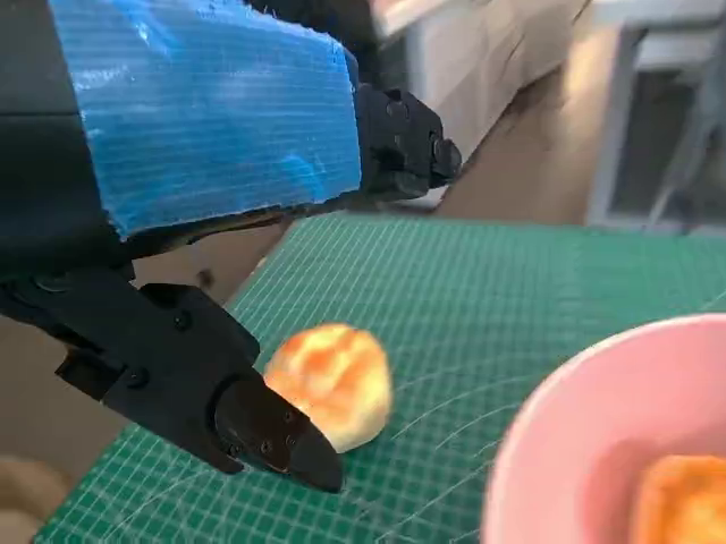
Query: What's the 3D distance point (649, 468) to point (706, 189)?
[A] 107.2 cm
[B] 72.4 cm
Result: [A] 107.2 cm
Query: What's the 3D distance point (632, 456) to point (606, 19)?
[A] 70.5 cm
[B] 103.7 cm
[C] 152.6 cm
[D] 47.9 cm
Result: [B] 103.7 cm
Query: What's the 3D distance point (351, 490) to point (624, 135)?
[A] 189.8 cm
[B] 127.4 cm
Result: [B] 127.4 cm
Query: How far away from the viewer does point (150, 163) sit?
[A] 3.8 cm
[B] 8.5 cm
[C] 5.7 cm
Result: [C] 5.7 cm
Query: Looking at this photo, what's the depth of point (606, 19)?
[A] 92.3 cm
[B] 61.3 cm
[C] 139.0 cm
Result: [A] 92.3 cm
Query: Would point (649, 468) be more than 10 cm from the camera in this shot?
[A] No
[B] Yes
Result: [B] Yes
